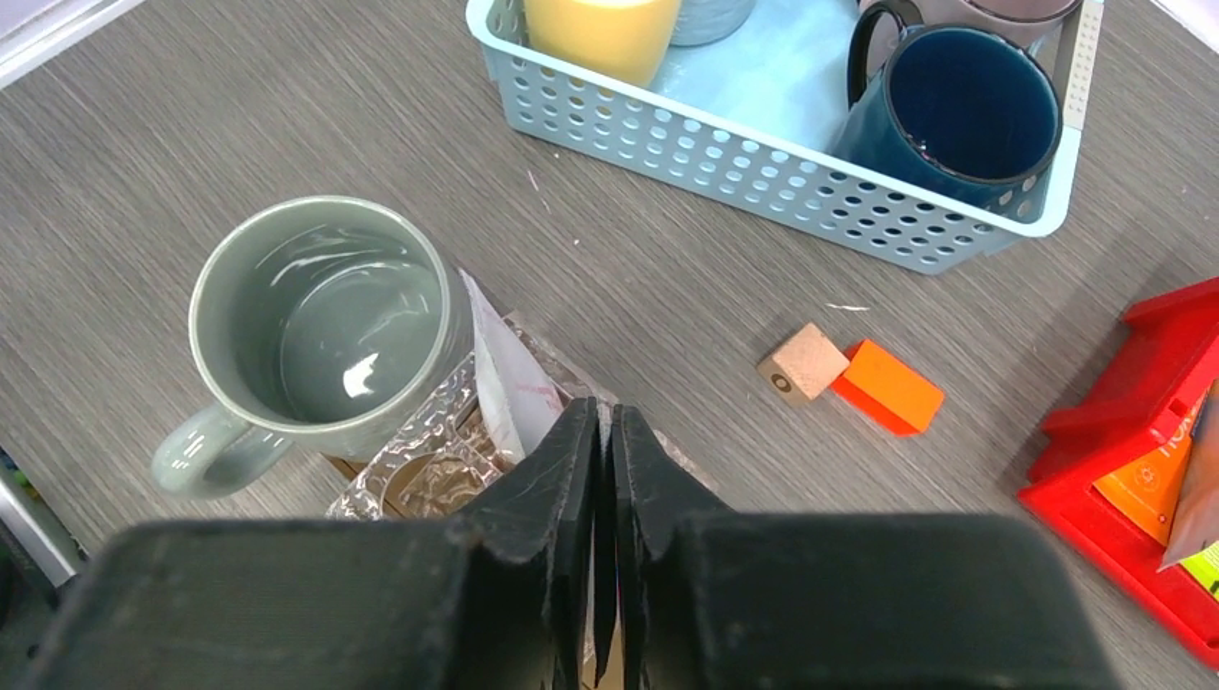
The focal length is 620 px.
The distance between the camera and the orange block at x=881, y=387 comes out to 0.320 m.
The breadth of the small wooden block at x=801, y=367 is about 0.038 m.
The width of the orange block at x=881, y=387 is 0.033 m.
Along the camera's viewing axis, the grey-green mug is 0.302 m out.
